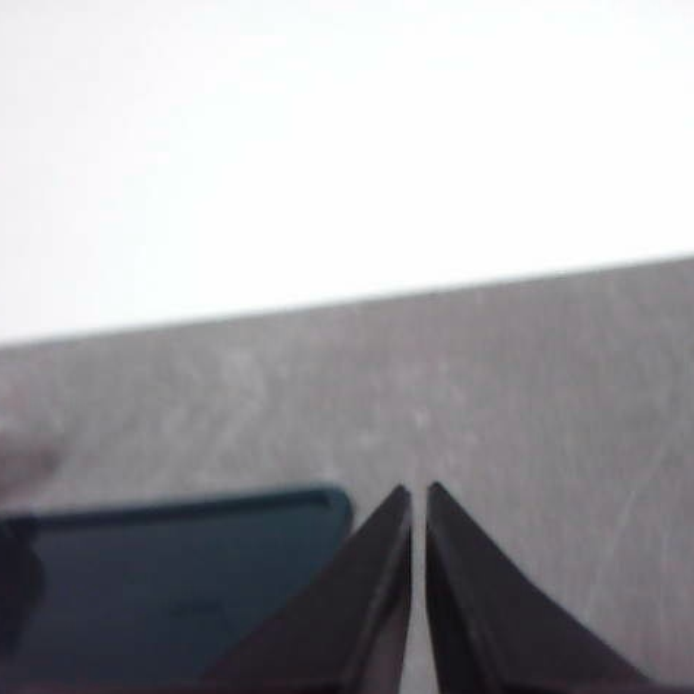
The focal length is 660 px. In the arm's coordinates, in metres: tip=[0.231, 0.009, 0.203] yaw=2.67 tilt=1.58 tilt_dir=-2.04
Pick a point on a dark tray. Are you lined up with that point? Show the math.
Dark tray: pixel (155, 586)
Going straight down, the gripper lands: below the image
Error right in the image ≈ -0.185 m
Error up in the image ≈ 0.203 m
Image right, in the arm's axes = (cos(yaw), sin(yaw)) = (cos(2.67), sin(2.67)) = (-0.891, 0.454)
Image up, in the arm's axes = (-sin(yaw), cos(yaw)) = (-0.454, -0.891)
Move = error right × image right + error up × image up = -0.185 × (-0.891, 0.454) + 0.203 × (-0.454, -0.891) = (0.073, -0.265) m
Goal = tip + move = (0.231, 0.009) + (0.073, -0.265) = (0.304, -0.256) m
Length of the move = √(0.073² + (-0.265)²) = 0.275 m
Lined up (within 0.02 m)? 0.275 ≥ 0.02, so no
